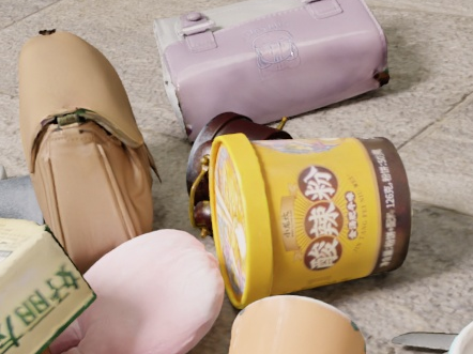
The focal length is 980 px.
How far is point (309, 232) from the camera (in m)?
0.614
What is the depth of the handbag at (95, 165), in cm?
77.8
